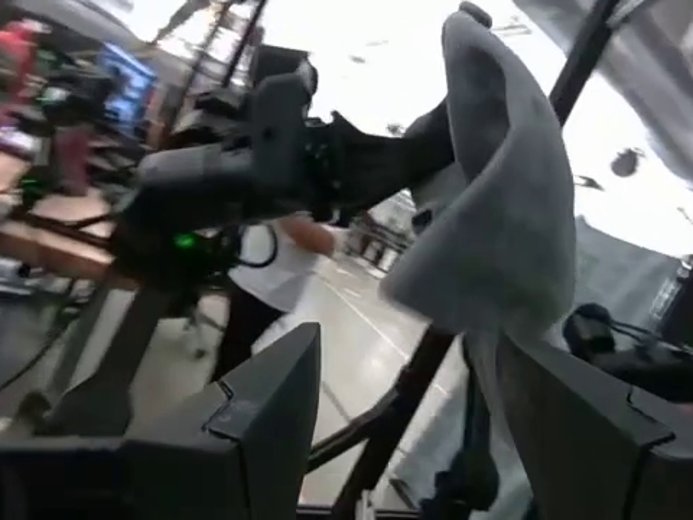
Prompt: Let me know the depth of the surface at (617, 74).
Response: ~328.5 cm

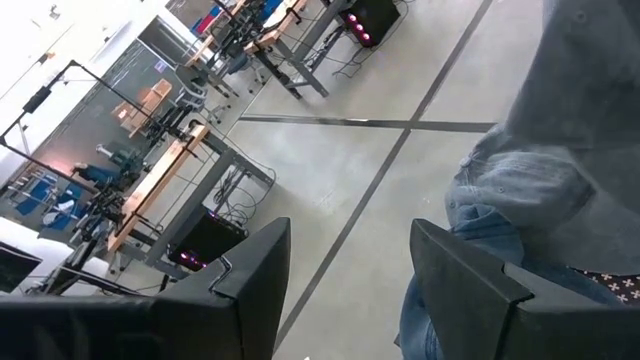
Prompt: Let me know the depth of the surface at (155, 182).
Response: ~266.7 cm

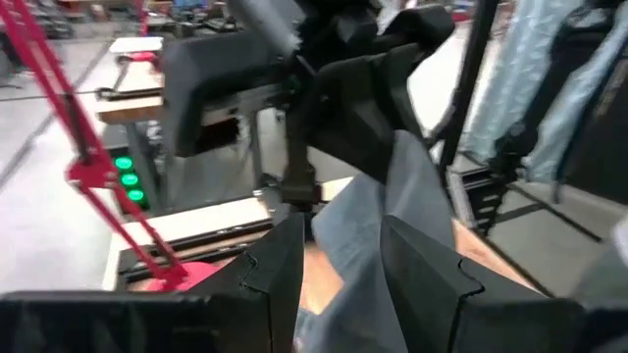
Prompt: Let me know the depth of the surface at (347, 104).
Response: ~16.0 cm

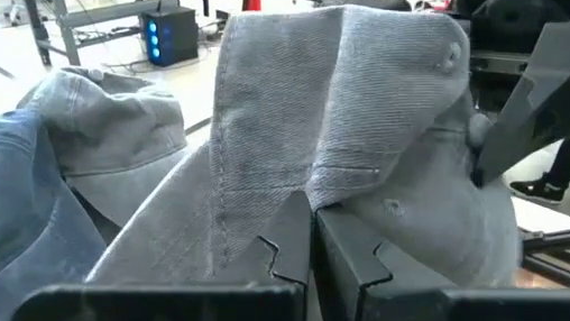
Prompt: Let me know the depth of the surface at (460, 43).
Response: ~11.4 cm

